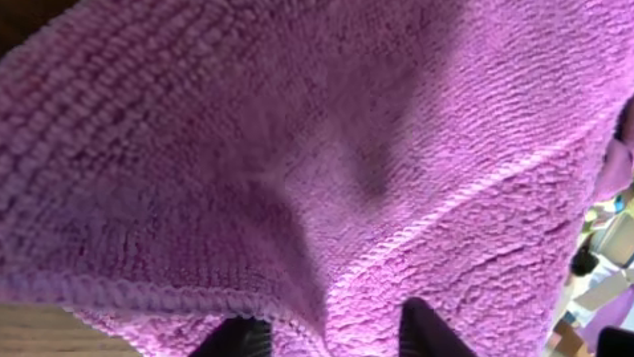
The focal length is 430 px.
[request] how about the surface at (329, 329), is it farther than 30 cm from the camera
[reply] nope
[request] Checking: how far is the cloth near (366, 126) from my camera right now? Tell me briefly.
[reply] Maybe 10.0 cm.
[request] depth check: the surface at (475, 78) vs the surface at (621, 201), which is farther
Tell me briefly.
[reply] Looks like the surface at (621, 201).
[request] Of the surface at (414, 228) and the surface at (352, 21), which has the smaller depth? Tell me briefly.
[reply] That would be the surface at (352, 21).
